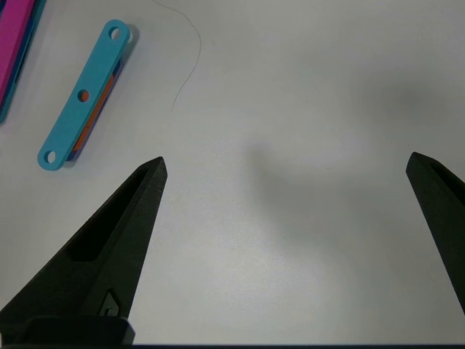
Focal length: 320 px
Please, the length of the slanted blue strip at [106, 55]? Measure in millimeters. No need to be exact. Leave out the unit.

117

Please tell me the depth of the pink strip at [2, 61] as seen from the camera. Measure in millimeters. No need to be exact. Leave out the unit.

236

